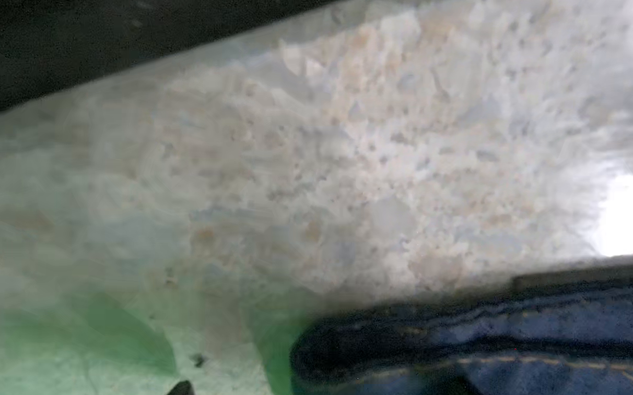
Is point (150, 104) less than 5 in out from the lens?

Yes

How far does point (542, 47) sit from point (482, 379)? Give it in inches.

2.6 in

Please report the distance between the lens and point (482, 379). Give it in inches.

3.2 in

